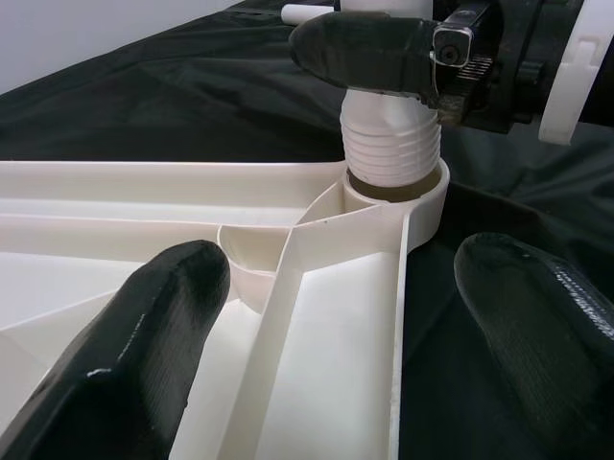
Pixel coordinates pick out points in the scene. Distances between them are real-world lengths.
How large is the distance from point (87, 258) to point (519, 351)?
25.0cm

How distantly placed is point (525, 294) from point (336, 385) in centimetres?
10.8

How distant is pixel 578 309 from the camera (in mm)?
64

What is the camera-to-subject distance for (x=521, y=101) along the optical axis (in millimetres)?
132

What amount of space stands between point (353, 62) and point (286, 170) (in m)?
0.11

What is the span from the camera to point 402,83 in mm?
135

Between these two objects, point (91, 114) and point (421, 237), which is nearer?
point (421, 237)

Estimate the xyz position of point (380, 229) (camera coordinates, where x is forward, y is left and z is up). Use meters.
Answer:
(0.206, -0.039, 0.000)

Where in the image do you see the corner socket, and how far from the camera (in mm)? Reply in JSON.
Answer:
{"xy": [396, 197], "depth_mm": 204}

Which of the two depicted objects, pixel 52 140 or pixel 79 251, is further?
pixel 52 140

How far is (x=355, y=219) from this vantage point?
0.20 meters

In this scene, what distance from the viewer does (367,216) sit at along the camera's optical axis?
0.20 metres

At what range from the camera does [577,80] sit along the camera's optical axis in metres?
0.12

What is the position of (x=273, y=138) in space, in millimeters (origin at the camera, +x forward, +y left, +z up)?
(334, 27, 78)

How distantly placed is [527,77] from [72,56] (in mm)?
650

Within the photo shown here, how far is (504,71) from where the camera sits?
0.13 meters

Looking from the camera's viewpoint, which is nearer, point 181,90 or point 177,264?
point 177,264

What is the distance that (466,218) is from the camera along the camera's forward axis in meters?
0.24
